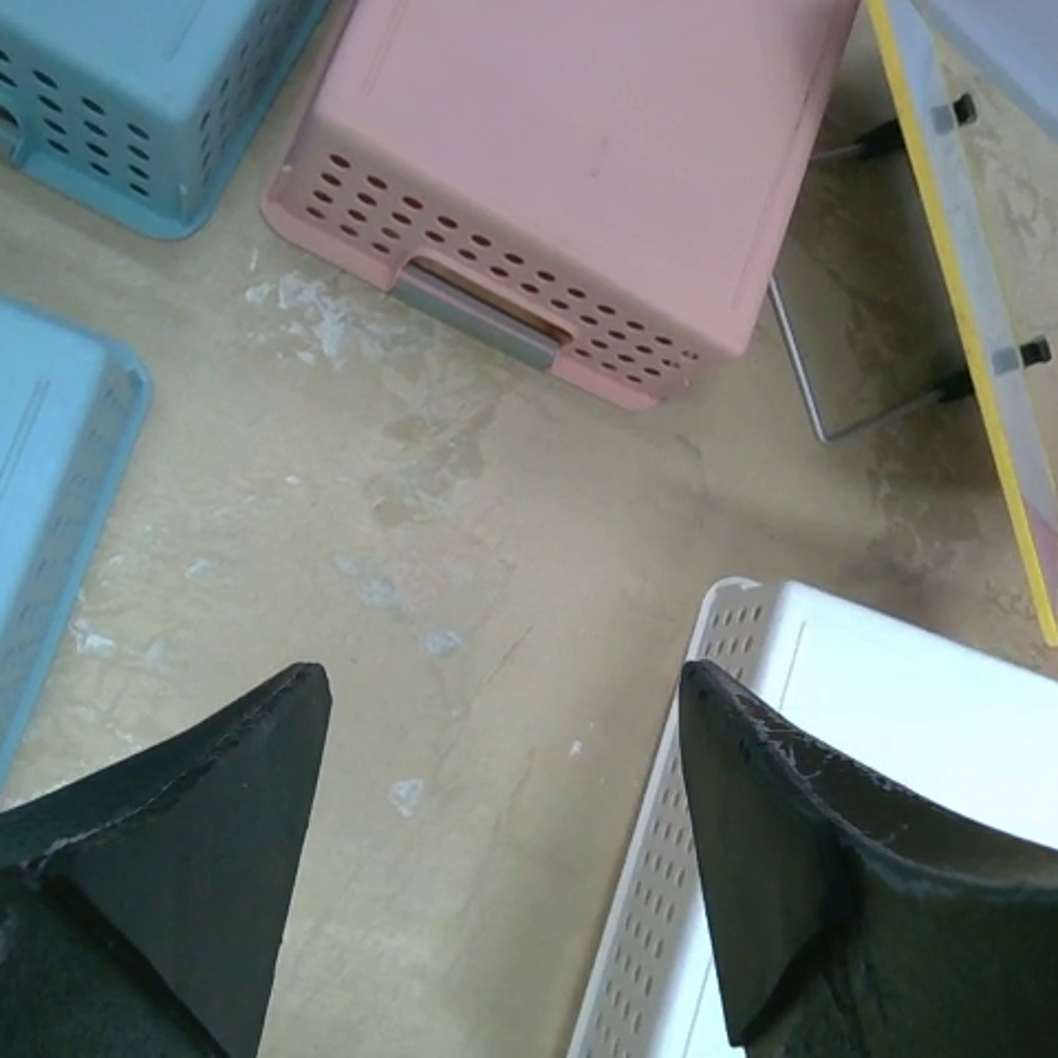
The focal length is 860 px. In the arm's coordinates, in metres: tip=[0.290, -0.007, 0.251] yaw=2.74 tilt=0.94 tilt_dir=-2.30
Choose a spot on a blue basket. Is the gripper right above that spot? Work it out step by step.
Blue basket: pixel (128, 104)
Where the gripper would land: (299, 615)
Offset right in the picture ≈ -0.066 m
Offset up in the picture ≈ 0.164 m
Picture right, in the arm's axes = (cos(yaw), sin(yaw)) = (cos(2.74), sin(2.74)) = (-0.920, 0.391)
Picture up, in the arm's axes = (-sin(yaw), cos(yaw)) = (-0.391, -0.920)
Move = offset right · picture right + offset up · picture up = -0.066 · (-0.920, 0.391) + 0.164 · (-0.391, -0.920) = (-0.003, -0.177) m
Goal = tip + move = (0.290, -0.007) + (-0.003, -0.177) = (0.287, -0.184) m
Distance to move = √((-0.003)² + (-0.177)²) = 0.177 m
Lined up (within 0.02 m)? 0.177 ≥ 0.02, so no
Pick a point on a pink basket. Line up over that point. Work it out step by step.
Pink basket: pixel (585, 166)
Where the gripper would land: (299, 615)
Offset right in the picture ≈ 0.090 m
Offset up in the picture ≈ 0.172 m
Picture right, in the arm's axes = (cos(yaw), sin(yaw)) = (cos(2.74), sin(2.74)) = (-0.920, 0.391)
Picture up, in the arm's axes = (-sin(yaw), cos(yaw)) = (-0.391, -0.920)
Move = offset right · picture right + offset up · picture up = 0.090 · (-0.920, 0.391) + 0.172 · (-0.391, -0.920) = (-0.150, -0.123) m
Goal = tip + move = (0.290, -0.007) + (-0.150, -0.123) = (0.140, -0.130) m
Distance to move = √((-0.150)² + (-0.123)²) = 0.194 m
Lined up before the move (within 0.02 m)? 0.194 ≥ 0.02, so no
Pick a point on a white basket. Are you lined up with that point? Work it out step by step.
White basket: pixel (854, 673)
Where the gripper would land: (299, 615)
Offset right in the picture ≈ 0.216 m
Offset up in the picture ≈ -0.026 m
Picture right, in the arm's axes = (cos(yaw), sin(yaw)) = (cos(2.74), sin(2.74)) = (-0.920, 0.391)
Picture up, in the arm's axes = (-sin(yaw), cos(yaw)) = (-0.391, -0.920)
Move = offset right · picture right + offset up · picture up = 0.216 · (-0.920, 0.391) + (-0.026) · (-0.391, -0.920) = (-0.189, 0.108) m
Goal = tip + move = (0.290, -0.007) + (-0.189, 0.108) = (0.101, 0.101) m
Distance to move = √((-0.189)² + 0.108²) = 0.218 m
Lined up (within 0.02 m)? 0.218 ≥ 0.02, so no
